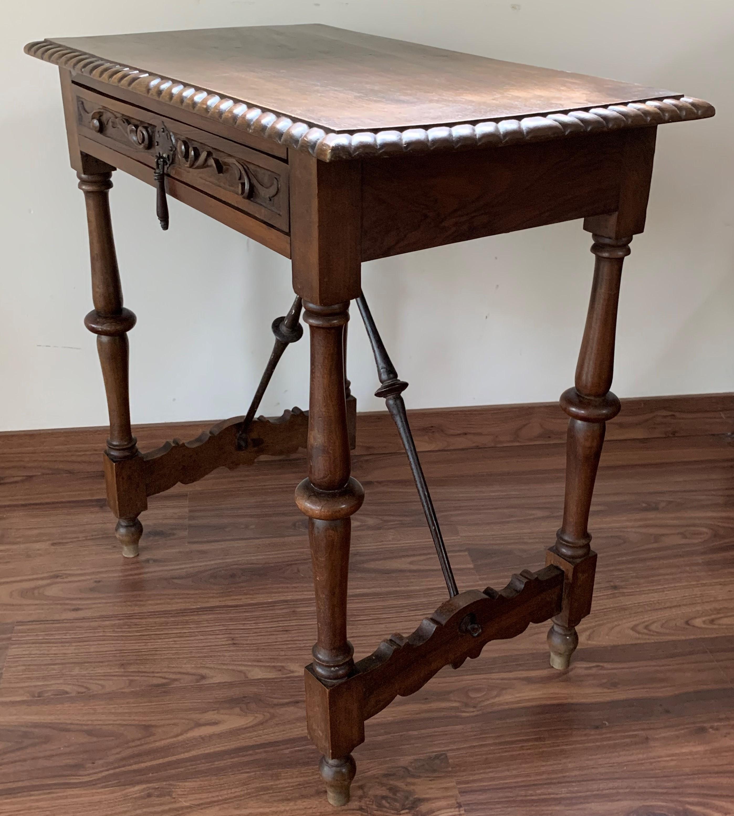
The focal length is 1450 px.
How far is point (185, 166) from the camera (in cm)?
179.8
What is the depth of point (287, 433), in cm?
249.4
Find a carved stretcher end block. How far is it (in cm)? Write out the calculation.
Location: (425, 655)
Edge pixels: (307, 726), (562, 572)
Span in pixels = √((562 - 307)² + (726 - 572)²) = 298 px
Physical span ≈ 38.4 cm
Distance from the camera = focal length × physical span / span in pixels = 1450 × 38.4 / 298 = 186.8 cm
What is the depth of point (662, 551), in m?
2.386
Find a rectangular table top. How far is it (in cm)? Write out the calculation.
Location: (339, 78)
Edge pixels: (26, 49), (711, 113)
Span in pixels = √((711 - 26)² + (113 - 49)²) = 688 px
Physical span ≈ 84.9 cm
Distance from the camera = focal length × physical span / span in pixels = 1450 × 84.9 / 688 = 178.9 cm
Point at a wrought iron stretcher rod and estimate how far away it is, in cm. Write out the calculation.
Location: (403, 428)
Edge pixels: (361, 295), (454, 594)
Span in pixels = √((454 - 361)² + (594 - 295)²) = 313 px
Physical span ≈ 42.6 cm
Distance from the camera = focal length × physical span / span in pixels = 1450 × 42.6 / 313 = 197.3 cm
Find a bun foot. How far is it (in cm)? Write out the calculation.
Location: (337, 778)
Edge pixels: (337, 806), (338, 759)
Span in pixels = √((338 - 337)² + (806 - 759)²) = 47 px
Physical span ≈ 6.0 cm
Distance from the camera = focal length × physical span / span in pixels = 1450 × 6.0 / 47 = 185.1 cm
